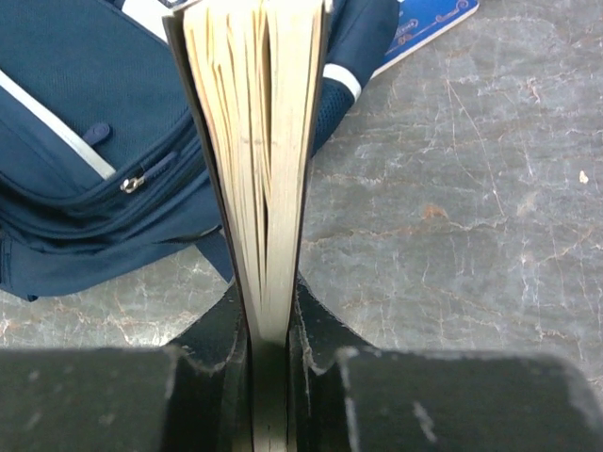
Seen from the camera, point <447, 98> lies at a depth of 36.7cm.
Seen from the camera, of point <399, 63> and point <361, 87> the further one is point <399, 63>.
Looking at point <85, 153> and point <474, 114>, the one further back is point <474, 114>.
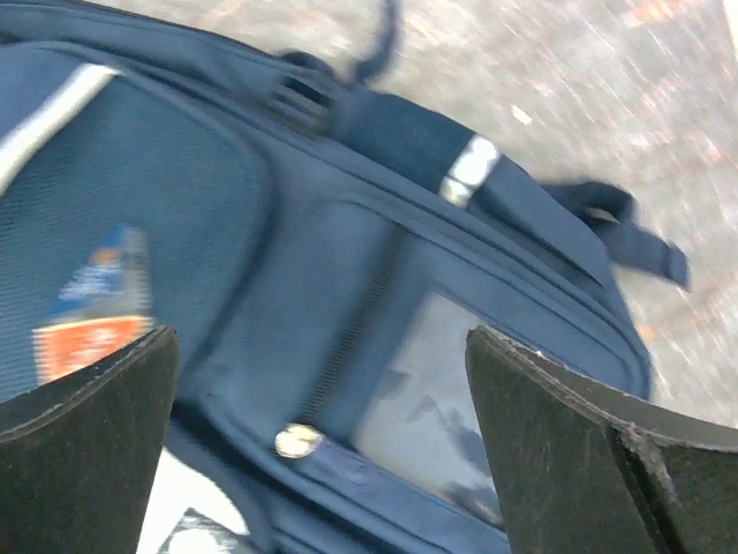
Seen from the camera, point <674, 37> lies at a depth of 34.1cm.
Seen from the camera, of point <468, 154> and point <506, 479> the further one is point <468, 154>.
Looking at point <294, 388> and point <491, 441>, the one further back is point <294, 388>.
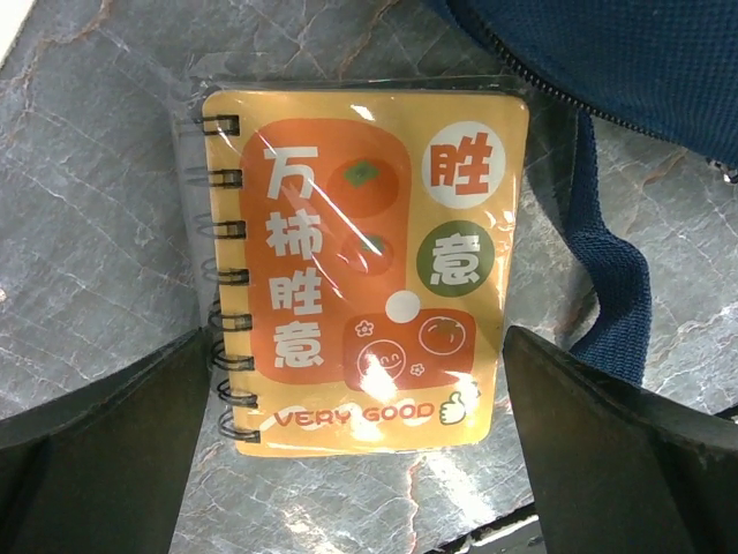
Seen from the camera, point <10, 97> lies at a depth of 12.4cm.
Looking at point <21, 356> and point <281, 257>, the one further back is point <21, 356>.
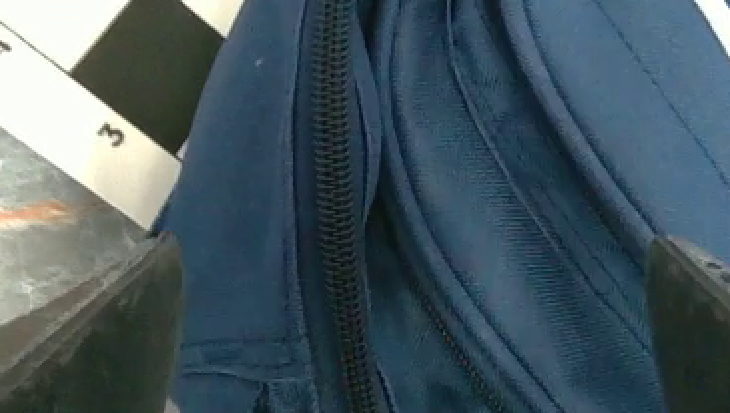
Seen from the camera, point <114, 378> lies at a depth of 11.4cm.
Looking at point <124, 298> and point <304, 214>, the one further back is point <304, 214>.
